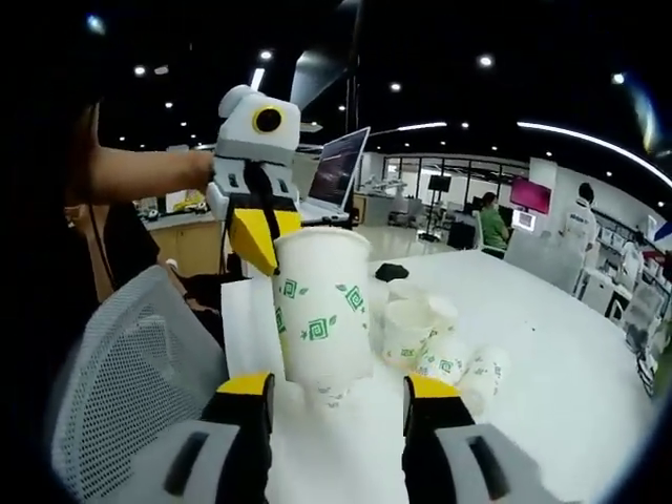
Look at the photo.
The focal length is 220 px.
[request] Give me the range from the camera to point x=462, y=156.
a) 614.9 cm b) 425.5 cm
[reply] b) 425.5 cm
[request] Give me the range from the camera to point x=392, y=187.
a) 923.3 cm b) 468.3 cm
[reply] b) 468.3 cm
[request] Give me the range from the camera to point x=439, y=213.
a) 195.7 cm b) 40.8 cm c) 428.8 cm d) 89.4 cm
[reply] c) 428.8 cm
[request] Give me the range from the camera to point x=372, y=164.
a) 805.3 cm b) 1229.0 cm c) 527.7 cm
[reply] c) 527.7 cm
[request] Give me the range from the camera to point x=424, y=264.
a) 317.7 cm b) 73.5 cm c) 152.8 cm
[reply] b) 73.5 cm
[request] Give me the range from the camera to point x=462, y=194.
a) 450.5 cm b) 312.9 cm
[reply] a) 450.5 cm
